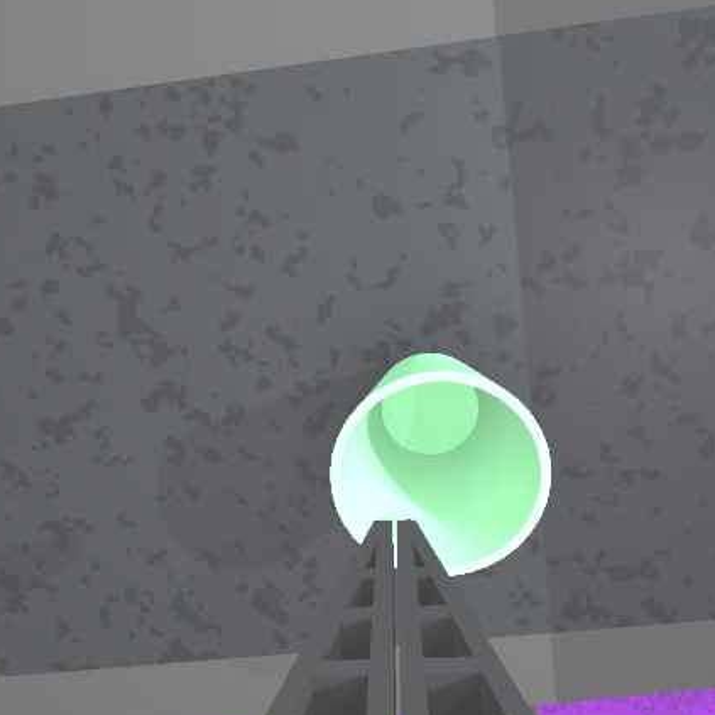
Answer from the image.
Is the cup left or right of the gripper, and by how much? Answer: right by 2 centimetres
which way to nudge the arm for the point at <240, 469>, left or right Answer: left
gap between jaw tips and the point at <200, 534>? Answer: 17 centimetres
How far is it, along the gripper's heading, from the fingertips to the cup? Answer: 11 centimetres
